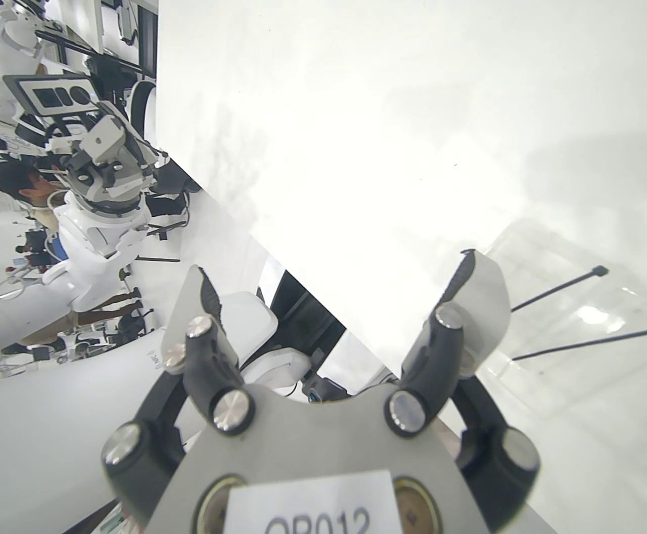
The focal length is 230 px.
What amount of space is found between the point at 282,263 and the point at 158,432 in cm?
29.6

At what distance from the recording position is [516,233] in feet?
0.568

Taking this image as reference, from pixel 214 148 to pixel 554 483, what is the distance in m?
0.606

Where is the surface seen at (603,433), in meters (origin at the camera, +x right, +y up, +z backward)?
(0.188, -0.130, -0.158)

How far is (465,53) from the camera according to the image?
0.174 m

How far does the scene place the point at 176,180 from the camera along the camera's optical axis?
59.98 inches

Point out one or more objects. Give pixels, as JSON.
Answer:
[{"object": "clear plastic tray", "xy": [596, 314]}]

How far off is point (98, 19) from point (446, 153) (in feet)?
5.839

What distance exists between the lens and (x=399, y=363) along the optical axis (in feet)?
0.825

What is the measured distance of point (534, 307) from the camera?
0.173 metres

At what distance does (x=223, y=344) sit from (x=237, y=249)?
1731 mm

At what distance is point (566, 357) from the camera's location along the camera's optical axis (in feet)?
0.542

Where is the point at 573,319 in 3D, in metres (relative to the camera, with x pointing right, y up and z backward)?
(0.167, -0.049, -0.161)

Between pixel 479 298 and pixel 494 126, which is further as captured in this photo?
pixel 494 126

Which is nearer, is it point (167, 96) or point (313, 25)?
point (313, 25)

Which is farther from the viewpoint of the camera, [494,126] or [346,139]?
[346,139]

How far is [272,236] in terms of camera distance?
36.5cm

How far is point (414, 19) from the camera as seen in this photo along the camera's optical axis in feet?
0.623
